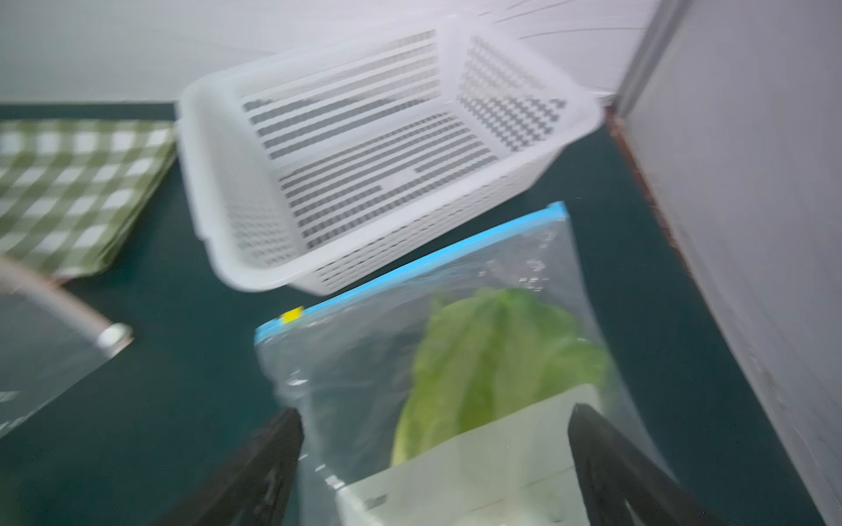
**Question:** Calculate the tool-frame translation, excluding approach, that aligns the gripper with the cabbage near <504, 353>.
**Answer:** 4.5 cm to the right and 4.2 cm down.

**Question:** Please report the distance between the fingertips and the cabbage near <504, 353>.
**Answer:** 9.6 cm.

